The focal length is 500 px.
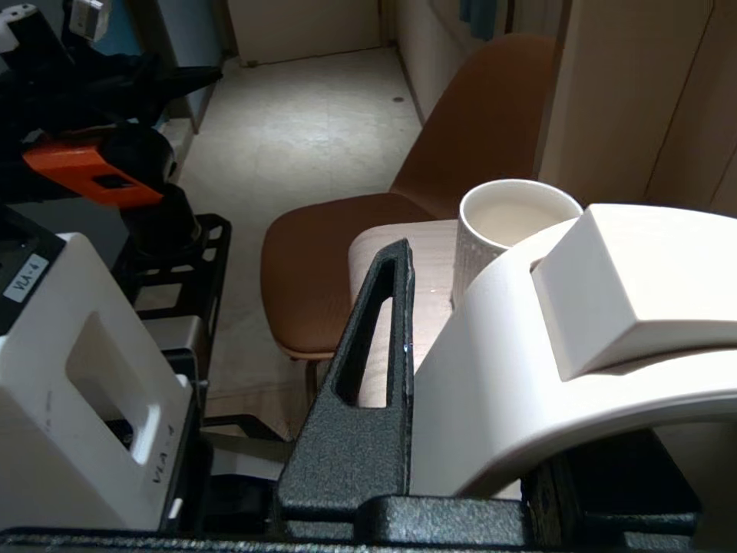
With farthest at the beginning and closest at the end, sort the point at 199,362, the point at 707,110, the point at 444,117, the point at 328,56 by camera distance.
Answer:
1. the point at 328,56
2. the point at 444,117
3. the point at 199,362
4. the point at 707,110

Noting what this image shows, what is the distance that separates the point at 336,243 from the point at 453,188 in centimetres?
26.5

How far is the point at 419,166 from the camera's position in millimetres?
1090

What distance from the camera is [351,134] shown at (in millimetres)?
2636

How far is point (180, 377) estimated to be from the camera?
592 mm

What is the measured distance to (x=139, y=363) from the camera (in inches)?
19.14

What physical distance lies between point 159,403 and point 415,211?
26.73 inches

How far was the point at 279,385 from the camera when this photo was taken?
1.39m

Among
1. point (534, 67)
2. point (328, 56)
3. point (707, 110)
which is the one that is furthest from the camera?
point (328, 56)

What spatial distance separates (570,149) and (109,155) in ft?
1.80

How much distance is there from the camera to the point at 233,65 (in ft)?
11.91

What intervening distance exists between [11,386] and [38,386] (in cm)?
2.2

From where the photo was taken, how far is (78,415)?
0.39 metres

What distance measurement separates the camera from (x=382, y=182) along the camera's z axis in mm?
2231

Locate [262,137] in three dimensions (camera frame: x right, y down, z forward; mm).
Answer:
(-537, -729, 2666)

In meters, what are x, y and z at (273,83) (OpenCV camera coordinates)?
(-0.601, -1.267, 3.316)

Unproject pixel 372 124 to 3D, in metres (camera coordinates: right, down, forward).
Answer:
(0.039, -0.828, 2.708)

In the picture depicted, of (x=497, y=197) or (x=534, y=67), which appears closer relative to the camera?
(x=497, y=197)

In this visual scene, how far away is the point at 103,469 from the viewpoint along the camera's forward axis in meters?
0.41

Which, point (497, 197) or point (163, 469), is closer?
point (497, 197)

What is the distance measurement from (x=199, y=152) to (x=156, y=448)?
7.591 ft

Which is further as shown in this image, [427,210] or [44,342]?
[427,210]

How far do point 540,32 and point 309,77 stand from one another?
8.707ft
